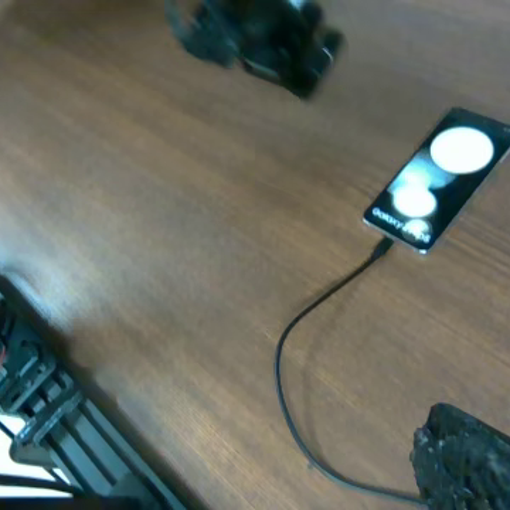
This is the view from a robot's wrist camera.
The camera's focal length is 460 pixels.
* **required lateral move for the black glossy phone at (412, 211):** right
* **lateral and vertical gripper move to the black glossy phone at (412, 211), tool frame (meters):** 0.198 right, 0.076 down
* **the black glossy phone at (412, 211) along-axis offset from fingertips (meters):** 0.350
